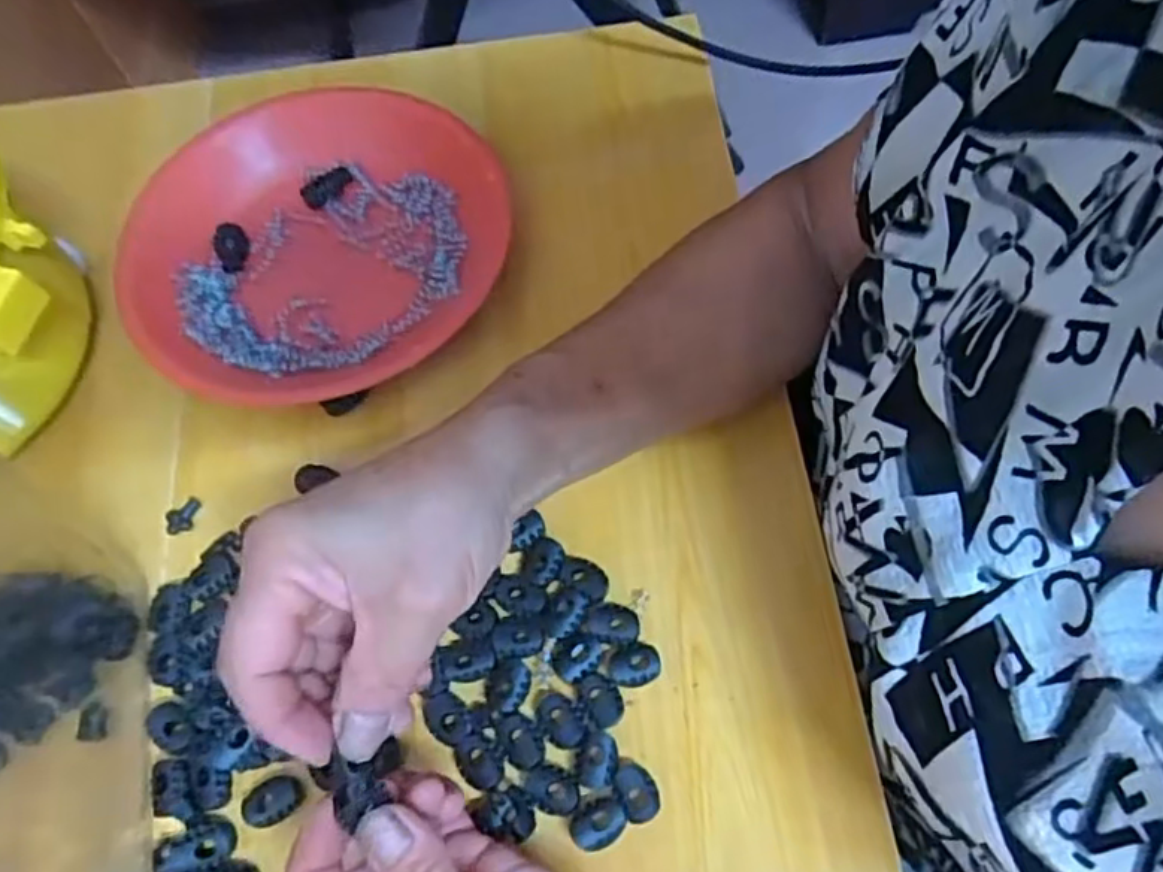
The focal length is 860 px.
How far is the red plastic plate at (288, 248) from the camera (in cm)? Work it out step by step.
Edges: (118, 248), (511, 248)
Actual span: about 20.4 cm
Apparent span = 511 - 118 = 393 px
Distance from the camera = focal length * actual span / apparent span = 860 * 20.4 / 393 = 44.6 cm
